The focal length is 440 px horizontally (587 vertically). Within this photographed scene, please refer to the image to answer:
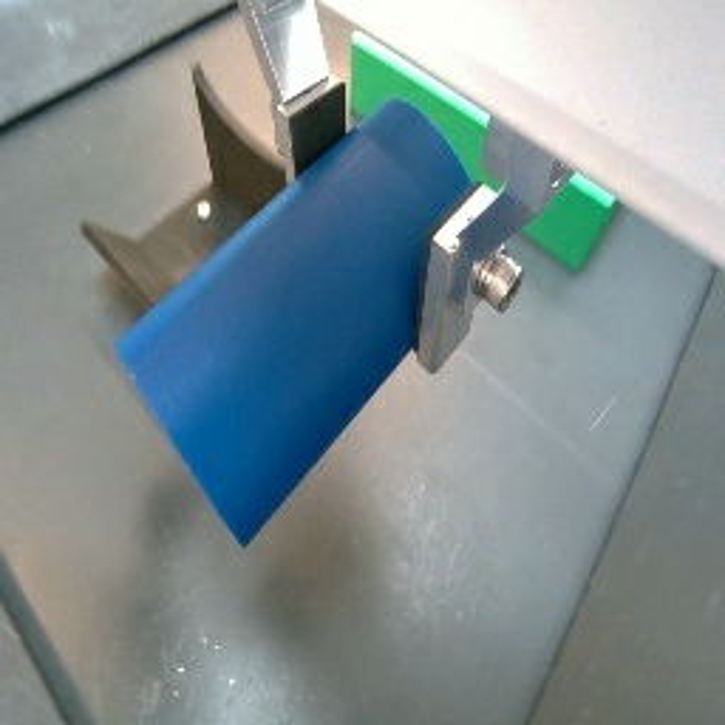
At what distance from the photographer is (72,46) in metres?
0.39

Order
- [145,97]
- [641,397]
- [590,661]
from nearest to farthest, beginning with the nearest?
1. [590,661]
2. [641,397]
3. [145,97]

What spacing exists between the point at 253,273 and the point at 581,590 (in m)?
0.21

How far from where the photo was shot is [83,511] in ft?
0.78

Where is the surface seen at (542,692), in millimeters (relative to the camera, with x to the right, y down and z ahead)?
(89, 117, 206)

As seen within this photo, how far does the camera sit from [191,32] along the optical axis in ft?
1.50

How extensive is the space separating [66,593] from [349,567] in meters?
0.14

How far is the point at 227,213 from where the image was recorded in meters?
0.33

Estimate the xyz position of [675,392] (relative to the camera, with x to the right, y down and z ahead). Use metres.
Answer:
(0.200, 0.014, 0.272)

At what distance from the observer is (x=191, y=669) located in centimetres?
20.5

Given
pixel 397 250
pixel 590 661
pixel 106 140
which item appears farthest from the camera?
pixel 106 140

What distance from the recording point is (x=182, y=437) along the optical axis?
4.07 inches

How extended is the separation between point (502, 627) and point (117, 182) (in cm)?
36.1

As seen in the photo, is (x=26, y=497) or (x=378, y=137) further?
(x=26, y=497)

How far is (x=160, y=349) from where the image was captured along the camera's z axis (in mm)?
106

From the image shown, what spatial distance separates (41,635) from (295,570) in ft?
0.40

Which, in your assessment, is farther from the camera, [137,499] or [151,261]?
[151,261]

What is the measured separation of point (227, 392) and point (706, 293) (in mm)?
367

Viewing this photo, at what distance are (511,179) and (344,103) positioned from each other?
6.2cm

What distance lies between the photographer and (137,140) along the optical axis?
37.6 cm

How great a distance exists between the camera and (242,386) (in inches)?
4.28

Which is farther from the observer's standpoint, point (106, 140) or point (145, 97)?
point (145, 97)

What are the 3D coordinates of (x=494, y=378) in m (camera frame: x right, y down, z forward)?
(0.090, 0.008, 0.284)
